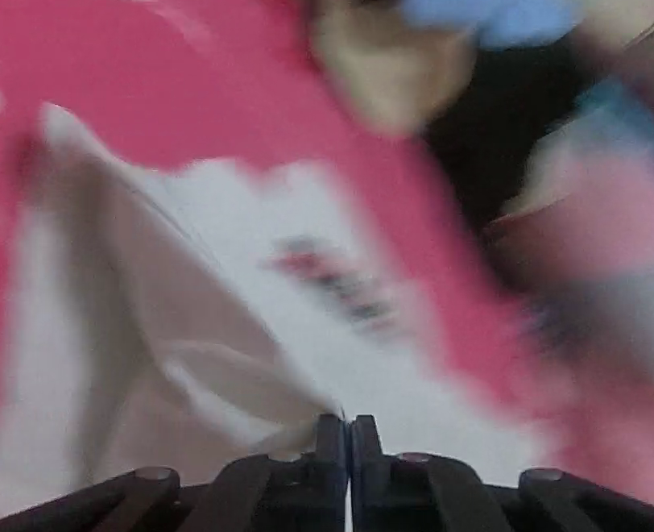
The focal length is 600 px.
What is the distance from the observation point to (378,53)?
478mm

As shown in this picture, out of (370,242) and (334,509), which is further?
(370,242)

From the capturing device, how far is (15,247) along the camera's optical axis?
193 mm

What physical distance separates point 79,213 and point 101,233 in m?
0.01

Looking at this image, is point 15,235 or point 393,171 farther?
point 393,171

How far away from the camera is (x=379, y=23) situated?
468mm

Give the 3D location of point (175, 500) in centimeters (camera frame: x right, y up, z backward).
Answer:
(-2.4, -3.7, -8.9)

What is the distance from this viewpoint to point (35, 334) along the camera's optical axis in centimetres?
18.7

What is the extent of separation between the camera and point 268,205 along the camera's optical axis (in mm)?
324

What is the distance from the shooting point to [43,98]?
221mm

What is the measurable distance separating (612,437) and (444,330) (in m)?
0.35

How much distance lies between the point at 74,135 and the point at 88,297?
0.06m

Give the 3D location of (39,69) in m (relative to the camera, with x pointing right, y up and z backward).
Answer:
(-0.120, 0.083, -0.223)

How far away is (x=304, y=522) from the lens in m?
0.09

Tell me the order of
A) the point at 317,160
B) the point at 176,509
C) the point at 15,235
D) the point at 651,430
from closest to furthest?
1. the point at 176,509
2. the point at 15,235
3. the point at 317,160
4. the point at 651,430

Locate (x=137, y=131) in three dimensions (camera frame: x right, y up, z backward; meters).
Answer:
(-0.087, 0.062, -0.263)

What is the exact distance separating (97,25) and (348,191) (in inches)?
8.01

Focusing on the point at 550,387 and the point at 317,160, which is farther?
the point at 550,387

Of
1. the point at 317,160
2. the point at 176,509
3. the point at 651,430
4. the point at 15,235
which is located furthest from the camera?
the point at 651,430

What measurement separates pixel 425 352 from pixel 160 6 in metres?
0.28

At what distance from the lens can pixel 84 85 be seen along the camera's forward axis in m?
0.24

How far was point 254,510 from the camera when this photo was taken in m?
0.08

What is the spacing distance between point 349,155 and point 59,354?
0.915 feet
